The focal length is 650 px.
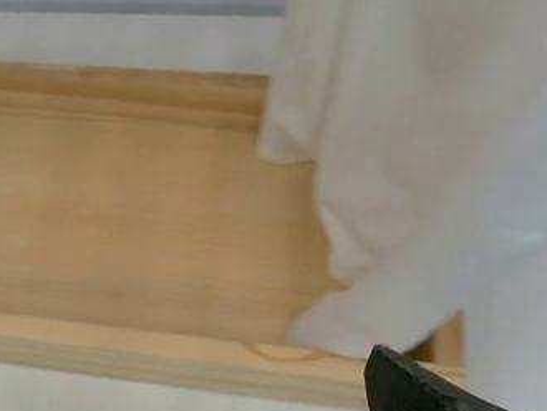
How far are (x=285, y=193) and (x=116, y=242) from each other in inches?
5.27

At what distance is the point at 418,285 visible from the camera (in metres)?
0.28

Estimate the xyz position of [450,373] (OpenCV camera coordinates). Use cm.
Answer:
(9.9, 9.5, 37.5)

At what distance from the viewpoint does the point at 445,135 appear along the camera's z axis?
309 mm

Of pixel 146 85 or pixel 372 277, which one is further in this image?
pixel 146 85

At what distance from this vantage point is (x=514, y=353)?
17.38 inches

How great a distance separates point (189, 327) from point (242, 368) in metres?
0.07

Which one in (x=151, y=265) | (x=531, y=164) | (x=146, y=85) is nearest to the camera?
(x=531, y=164)

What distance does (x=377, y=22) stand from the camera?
1.161 ft

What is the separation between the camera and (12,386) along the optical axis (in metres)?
0.41

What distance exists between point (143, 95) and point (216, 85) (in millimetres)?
60

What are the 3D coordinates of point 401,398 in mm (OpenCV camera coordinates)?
(26, 39, 132)

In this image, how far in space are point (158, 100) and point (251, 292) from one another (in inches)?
6.93

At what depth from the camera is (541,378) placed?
1.419 ft

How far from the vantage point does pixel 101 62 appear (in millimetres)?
595

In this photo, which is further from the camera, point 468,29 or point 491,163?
point 468,29

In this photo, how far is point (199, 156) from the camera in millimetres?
524

